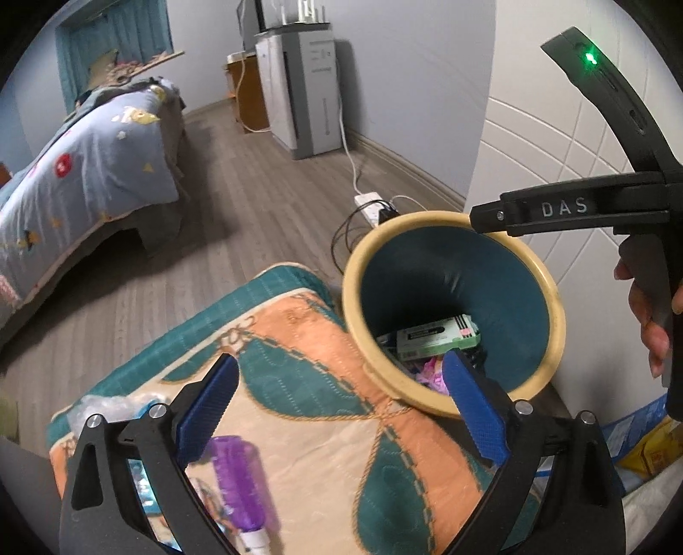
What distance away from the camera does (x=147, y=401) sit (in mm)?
208

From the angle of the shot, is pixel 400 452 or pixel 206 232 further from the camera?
pixel 206 232

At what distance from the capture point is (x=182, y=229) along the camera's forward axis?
30.89 inches

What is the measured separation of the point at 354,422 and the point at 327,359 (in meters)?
0.07

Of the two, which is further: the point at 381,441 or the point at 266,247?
the point at 266,247

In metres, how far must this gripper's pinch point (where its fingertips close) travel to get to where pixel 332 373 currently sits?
0.11

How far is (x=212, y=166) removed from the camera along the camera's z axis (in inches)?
43.46

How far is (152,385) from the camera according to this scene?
0.22 metres

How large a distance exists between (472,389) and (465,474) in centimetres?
15.6

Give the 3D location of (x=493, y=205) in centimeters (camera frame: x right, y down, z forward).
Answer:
(9.4, -4.7, 13.9)

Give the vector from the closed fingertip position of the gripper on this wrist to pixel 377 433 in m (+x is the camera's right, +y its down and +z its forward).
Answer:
(0.029, 0.091, 0.060)

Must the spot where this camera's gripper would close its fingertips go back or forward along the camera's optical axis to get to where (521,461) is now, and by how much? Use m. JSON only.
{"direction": "back", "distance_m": 0.088}

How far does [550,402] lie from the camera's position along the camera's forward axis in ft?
1.24

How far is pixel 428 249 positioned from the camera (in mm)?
352

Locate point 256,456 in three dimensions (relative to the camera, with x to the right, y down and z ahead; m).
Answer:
(-0.076, 0.155, 0.188)

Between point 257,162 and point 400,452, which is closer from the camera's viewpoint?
point 400,452

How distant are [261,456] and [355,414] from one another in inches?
3.68

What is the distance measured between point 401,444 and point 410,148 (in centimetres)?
84.8

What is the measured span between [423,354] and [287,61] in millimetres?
1021

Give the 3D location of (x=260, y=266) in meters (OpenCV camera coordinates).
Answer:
(-0.211, -0.039, 0.651)

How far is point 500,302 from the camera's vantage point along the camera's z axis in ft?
1.12

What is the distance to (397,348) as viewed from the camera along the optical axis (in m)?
0.40

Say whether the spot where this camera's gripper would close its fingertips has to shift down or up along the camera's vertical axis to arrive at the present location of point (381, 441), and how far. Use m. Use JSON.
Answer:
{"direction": "down", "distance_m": 0.096}

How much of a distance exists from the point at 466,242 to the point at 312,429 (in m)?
0.30

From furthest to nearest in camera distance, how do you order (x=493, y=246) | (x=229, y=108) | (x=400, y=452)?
(x=229, y=108)
(x=493, y=246)
(x=400, y=452)

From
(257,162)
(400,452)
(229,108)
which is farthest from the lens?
(229,108)

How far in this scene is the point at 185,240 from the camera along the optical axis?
2.454ft
